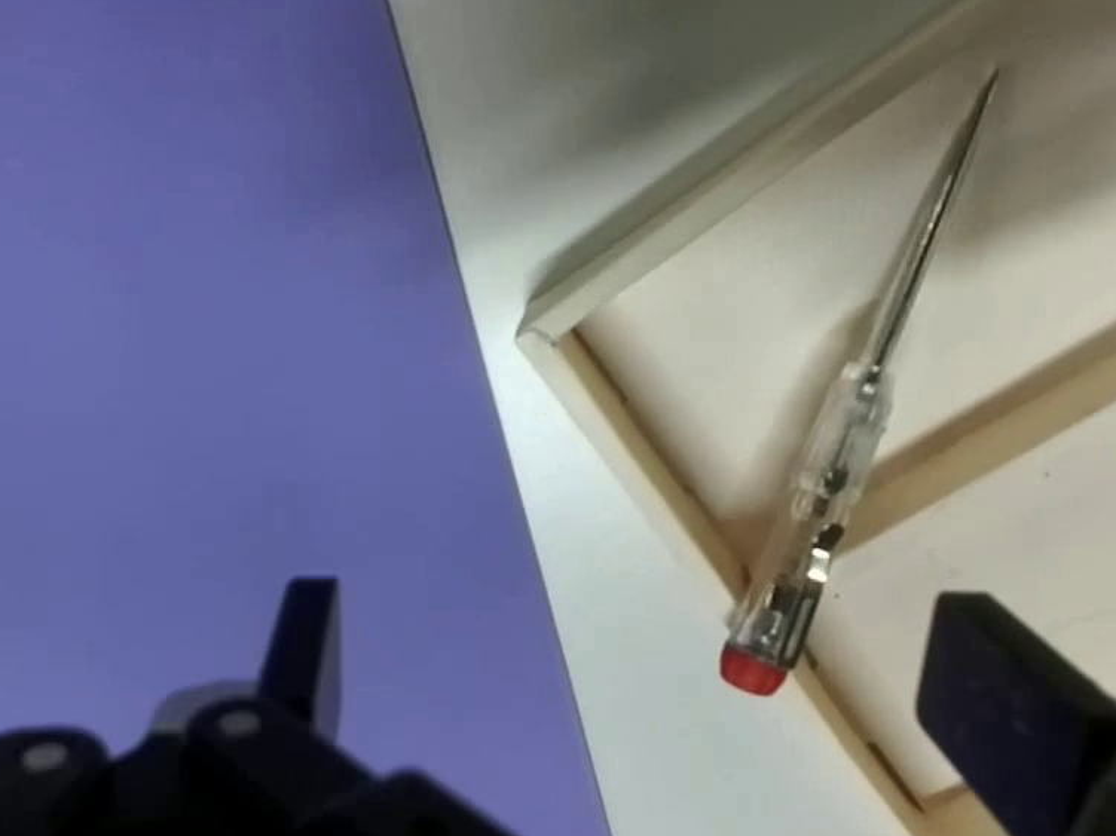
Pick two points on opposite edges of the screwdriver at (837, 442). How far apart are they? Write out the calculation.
Actual size: about 12.9 cm
Opposite edges: (744, 689), (955, 134)
Size in the image = sqrt((955 - 744)^2 + (689 - 134)^2) = 594 px
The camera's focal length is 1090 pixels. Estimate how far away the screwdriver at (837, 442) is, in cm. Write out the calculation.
Distance = focal length * actual size / size in the image = 1090 * 12.9 / 594 = 23.7 cm
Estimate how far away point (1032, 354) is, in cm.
24.8
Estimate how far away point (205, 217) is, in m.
0.263
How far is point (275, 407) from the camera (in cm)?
28.0
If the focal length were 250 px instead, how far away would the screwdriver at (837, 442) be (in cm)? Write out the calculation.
Distance = focal length * actual size / size in the image = 250 * 12.9 / 594 = 5.4 cm
